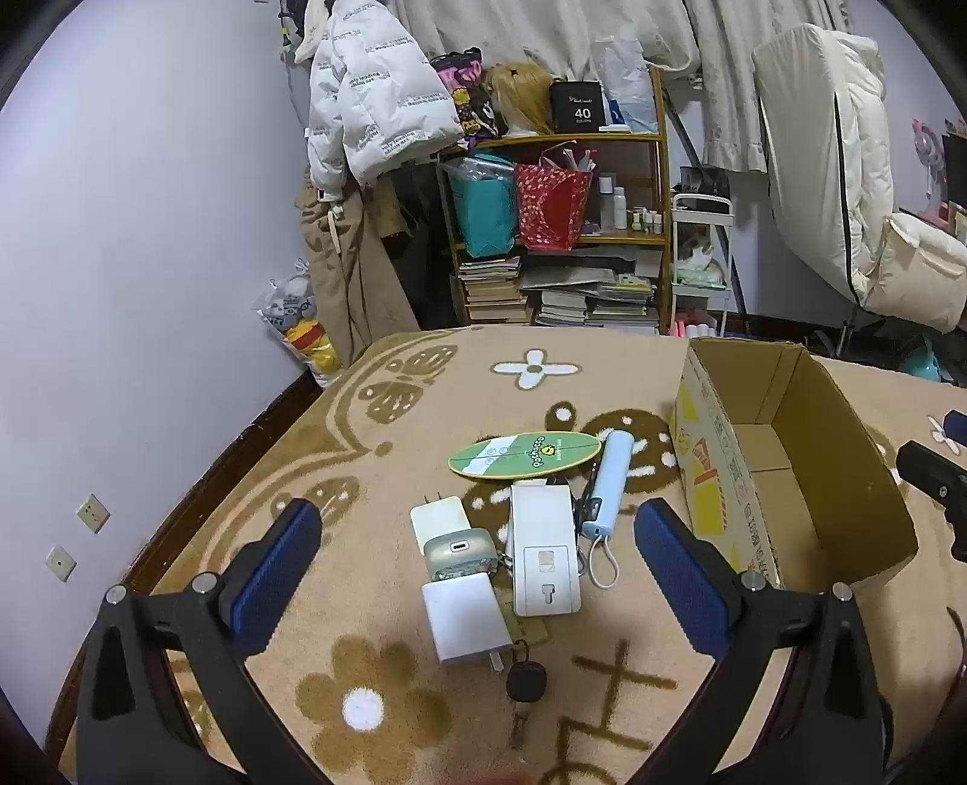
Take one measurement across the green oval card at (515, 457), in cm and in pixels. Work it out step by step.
True size: about 14.8 cm
Edges: (449, 466), (601, 446)
Size in pixels = sqrt((601 - 449)^2 + (466 - 446)^2) = 153 px
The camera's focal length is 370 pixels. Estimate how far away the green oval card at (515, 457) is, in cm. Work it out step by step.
Distance = focal length * true size / size in pixels = 370 * 14.8 / 153 = 35.8 cm
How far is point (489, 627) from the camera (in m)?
0.224
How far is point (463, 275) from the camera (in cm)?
116.8
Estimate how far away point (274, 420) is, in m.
1.201
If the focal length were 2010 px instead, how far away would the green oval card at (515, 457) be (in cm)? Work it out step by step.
Distance = focal length * true size / size in pixels = 2010 * 14.8 / 153 = 194.4 cm
